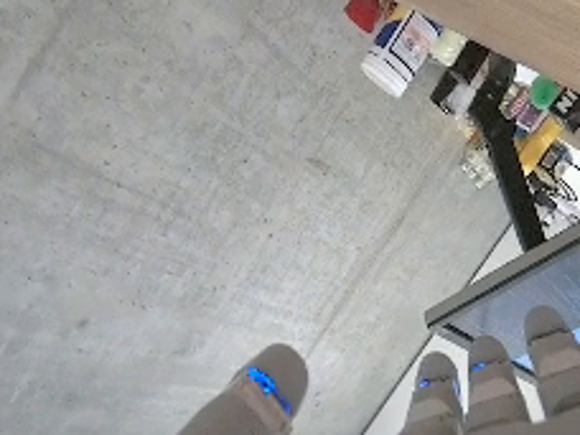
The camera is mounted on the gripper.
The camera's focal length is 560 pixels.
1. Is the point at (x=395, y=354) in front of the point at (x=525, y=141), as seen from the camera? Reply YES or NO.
NO
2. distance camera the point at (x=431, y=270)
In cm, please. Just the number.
217
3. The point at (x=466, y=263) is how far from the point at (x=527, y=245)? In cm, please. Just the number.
139
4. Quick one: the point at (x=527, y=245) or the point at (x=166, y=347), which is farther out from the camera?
point at (x=166, y=347)
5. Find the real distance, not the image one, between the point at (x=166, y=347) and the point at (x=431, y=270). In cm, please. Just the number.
111
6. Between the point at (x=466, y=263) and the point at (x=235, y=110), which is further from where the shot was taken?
point at (x=466, y=263)
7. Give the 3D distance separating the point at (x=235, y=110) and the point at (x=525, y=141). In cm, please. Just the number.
69
